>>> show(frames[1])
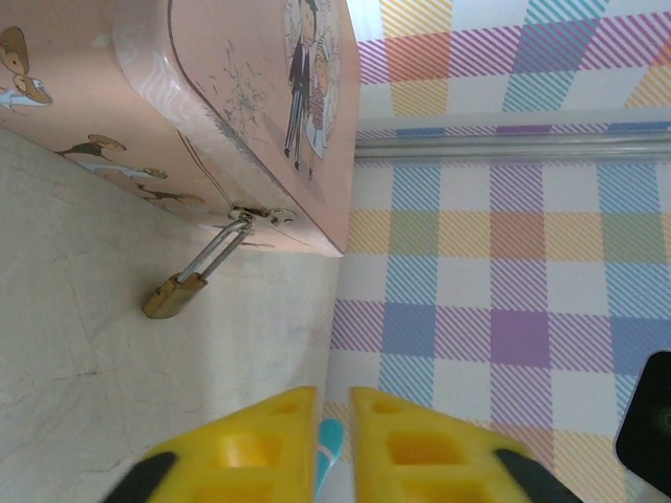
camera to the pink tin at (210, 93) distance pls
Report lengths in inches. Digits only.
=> 4.8
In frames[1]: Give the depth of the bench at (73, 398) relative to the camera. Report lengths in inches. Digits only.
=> 7.1
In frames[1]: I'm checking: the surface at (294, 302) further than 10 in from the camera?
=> Yep.
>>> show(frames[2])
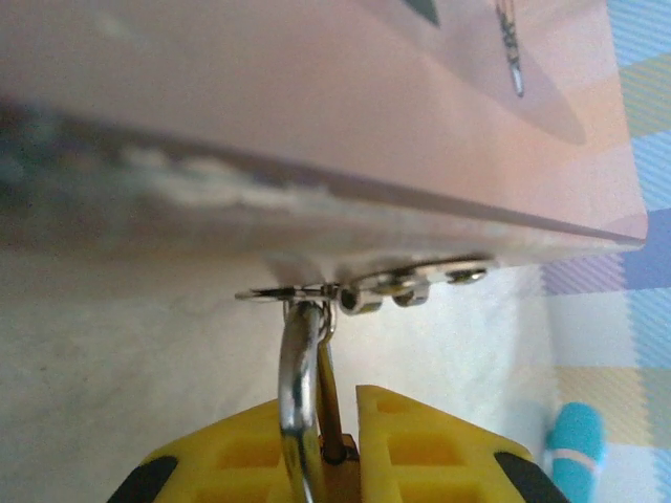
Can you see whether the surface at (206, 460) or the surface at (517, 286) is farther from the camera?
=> surface at (517, 286)
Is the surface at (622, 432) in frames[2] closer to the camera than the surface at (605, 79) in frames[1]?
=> Yep.
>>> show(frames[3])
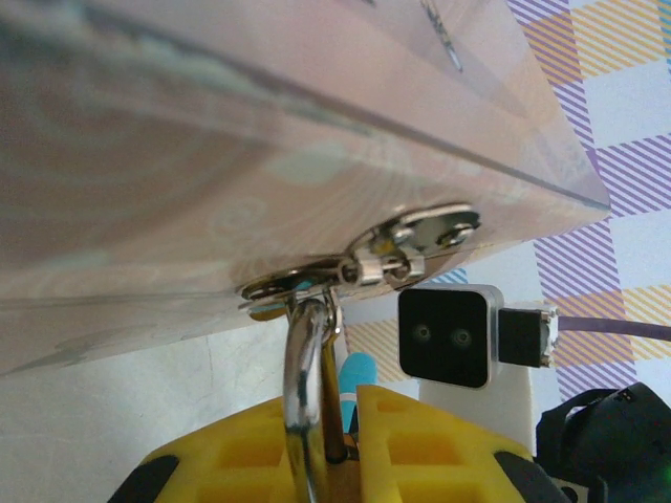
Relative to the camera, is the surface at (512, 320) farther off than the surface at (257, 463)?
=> Yep.
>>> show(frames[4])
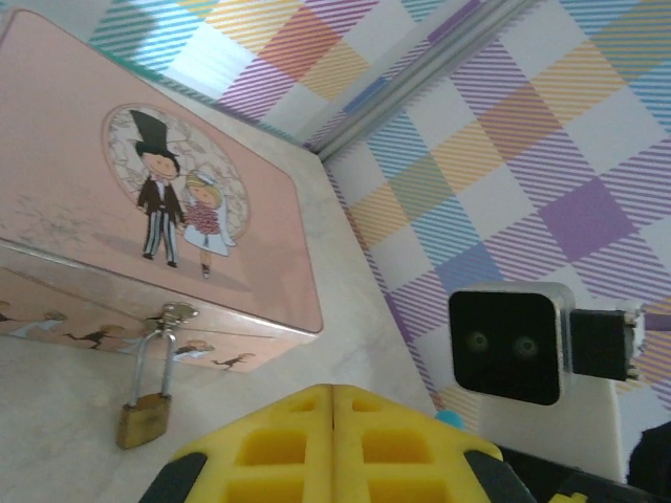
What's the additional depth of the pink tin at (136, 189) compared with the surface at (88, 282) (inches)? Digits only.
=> 1.7
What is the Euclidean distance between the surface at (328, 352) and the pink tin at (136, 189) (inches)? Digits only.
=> 11.3
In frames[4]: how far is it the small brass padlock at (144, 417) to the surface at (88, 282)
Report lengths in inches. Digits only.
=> 3.7
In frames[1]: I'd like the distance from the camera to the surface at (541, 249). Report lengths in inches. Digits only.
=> 27.2
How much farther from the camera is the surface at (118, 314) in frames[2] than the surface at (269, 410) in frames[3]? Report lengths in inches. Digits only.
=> 0.8
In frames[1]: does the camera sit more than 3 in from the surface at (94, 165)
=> Yep.
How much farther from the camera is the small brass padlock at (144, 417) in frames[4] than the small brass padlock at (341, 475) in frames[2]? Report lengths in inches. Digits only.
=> 6.6
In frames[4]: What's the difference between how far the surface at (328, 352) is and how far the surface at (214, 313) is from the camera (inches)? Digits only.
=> 8.3
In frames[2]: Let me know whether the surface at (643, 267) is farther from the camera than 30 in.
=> Nope.
